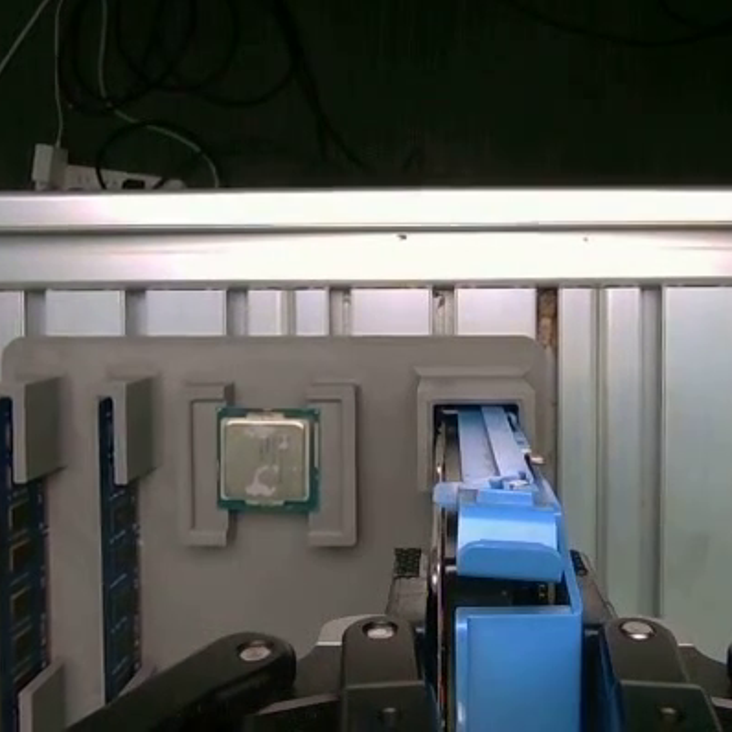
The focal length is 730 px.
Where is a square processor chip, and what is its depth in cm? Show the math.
Pixel: (263, 446)
Edges: (268, 411), (268, 508)
Apparent size = 508 - 411 = 97 px
Actual size ≈ 3.6 cm
Distance = focal length * actual size / apparent size = 730 * 3.6 / 97 = 27.1 cm
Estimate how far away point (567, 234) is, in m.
0.280
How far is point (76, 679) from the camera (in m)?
0.275
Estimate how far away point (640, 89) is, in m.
1.088
